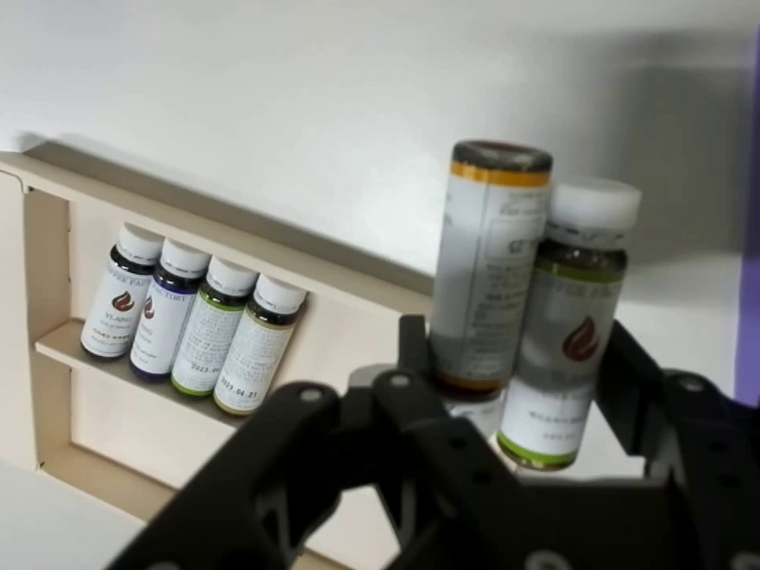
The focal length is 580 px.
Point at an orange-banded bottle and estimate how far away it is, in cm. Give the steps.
Pixel: (499, 172)
Opposite edges: (437, 262), (530, 275)
Size in the image = √((530 − 437)² + (275 − 262)²) = 94 px
True size ≈ 2.3 cm
Depth = focal length × true size ÷ size in the image = 580 × 2.3 ÷ 94 = 14.2 cm
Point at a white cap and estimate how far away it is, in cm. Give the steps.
Pixel: (594, 203)
Opposite edges: (550, 206), (635, 220)
Size in the image = √((635 − 550)² + (220 − 206)²) = 86 px
True size ≈ 2.1 cm
Depth = focal length × true size ÷ size in the image = 580 × 2.1 ÷ 86 = 14.2 cm
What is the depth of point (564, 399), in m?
0.151
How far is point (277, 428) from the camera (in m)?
0.105
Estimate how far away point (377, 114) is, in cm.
23.4
